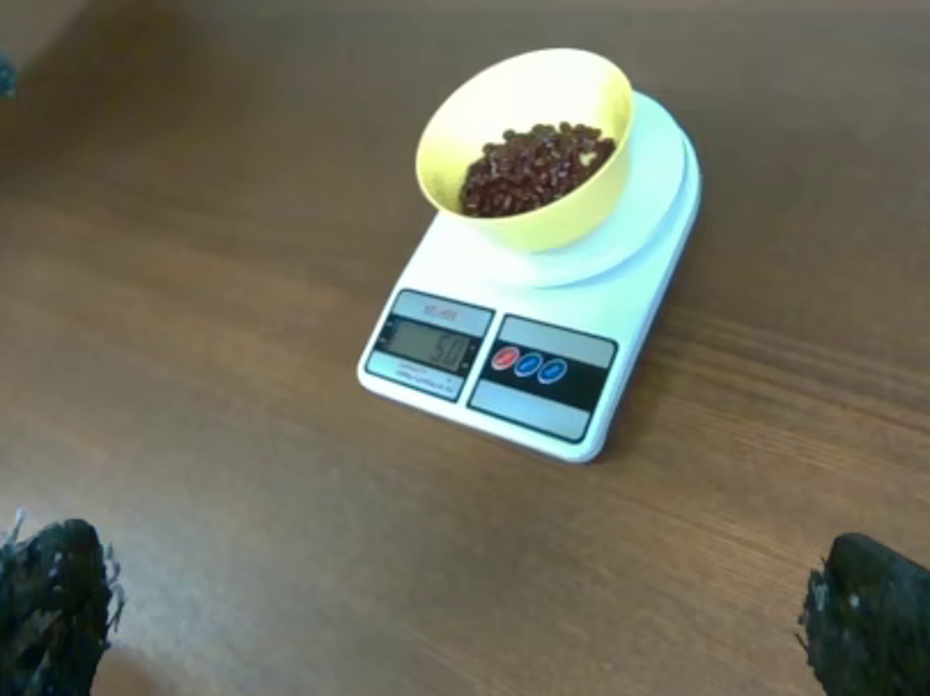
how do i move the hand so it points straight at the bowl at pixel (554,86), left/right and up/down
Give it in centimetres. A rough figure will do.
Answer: 5 centimeters right, then 0 centimeters up
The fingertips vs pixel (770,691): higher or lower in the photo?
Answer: higher
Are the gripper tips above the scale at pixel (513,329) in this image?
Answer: no
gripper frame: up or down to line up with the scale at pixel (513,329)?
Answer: down
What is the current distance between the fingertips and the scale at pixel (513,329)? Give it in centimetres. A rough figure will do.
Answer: about 31 centimeters
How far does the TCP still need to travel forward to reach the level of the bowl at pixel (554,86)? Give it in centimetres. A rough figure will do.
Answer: about 37 centimeters
